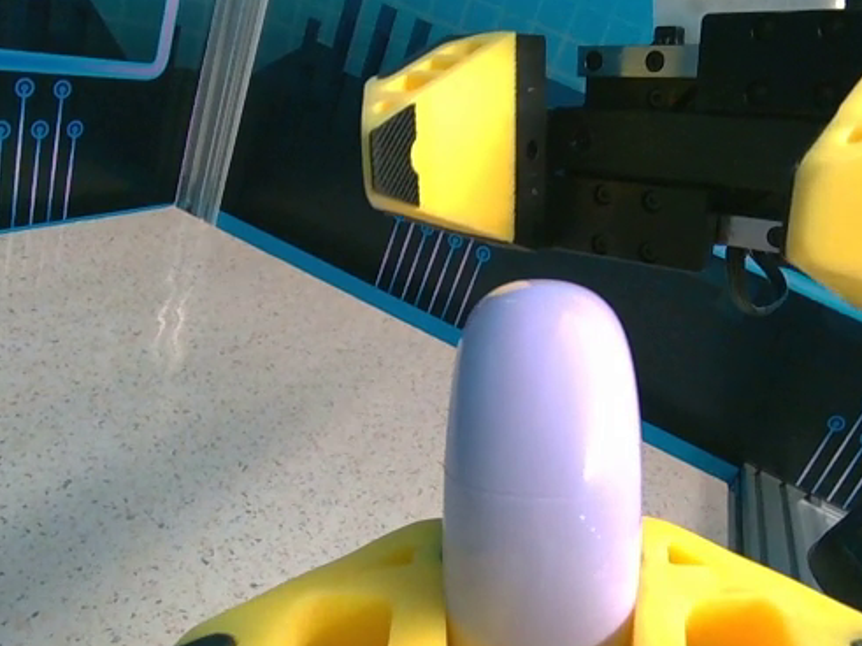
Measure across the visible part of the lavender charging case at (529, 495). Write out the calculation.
Real size ≈ 1.9 cm
Edge pixels: (445, 495), (641, 495)
Size in pixels = 641 − 445 = 196 px
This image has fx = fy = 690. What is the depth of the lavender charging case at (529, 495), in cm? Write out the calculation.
Distance = focal length × real size ÷ size in pixels = 690 × 1.9 ÷ 196 = 6.7 cm
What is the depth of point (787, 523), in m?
0.67
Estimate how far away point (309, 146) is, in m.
0.81
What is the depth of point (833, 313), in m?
0.69
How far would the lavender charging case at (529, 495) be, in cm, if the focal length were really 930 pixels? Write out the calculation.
Distance = focal length × real size ÷ size in pixels = 930 × 1.9 ÷ 196 = 9.0 cm
